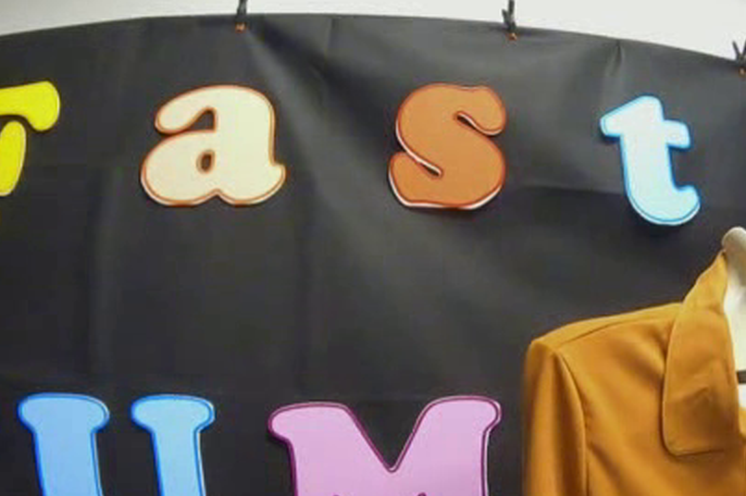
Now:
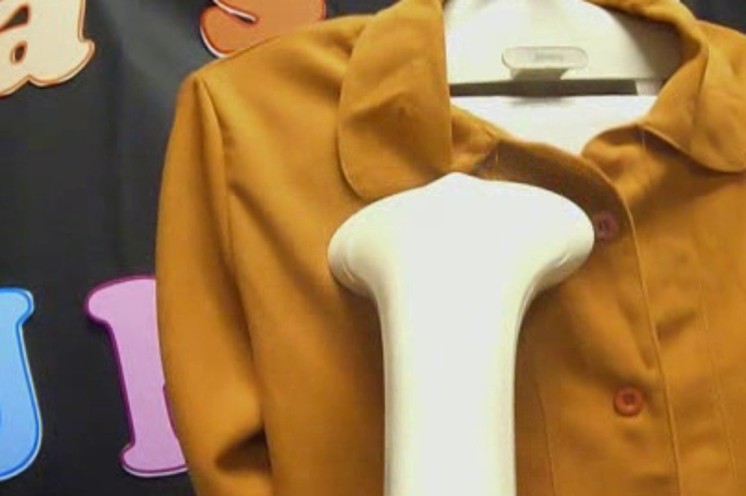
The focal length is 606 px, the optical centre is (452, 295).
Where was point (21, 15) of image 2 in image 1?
[206, 119]
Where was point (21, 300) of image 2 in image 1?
[201, 409]
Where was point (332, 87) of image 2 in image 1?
[656, 377]
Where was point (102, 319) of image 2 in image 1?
[284, 437]
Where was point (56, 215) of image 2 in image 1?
[241, 333]
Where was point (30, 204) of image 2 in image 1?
[217, 319]
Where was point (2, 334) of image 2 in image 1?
[178, 436]
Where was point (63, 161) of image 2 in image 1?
[254, 283]
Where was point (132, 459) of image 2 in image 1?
out of view
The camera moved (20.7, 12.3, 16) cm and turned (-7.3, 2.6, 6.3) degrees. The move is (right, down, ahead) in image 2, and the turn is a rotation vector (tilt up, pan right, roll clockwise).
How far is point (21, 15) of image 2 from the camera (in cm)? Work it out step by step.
Same point in image 1: (206, 119)
Lens distortion: too large to triangulate
Estimated depth ~ 69.3 cm
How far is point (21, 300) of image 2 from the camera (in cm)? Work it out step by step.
Same point in image 1: (201, 409)
Lens distortion: too large to triangulate
Estimated depth ~ 70.9 cm
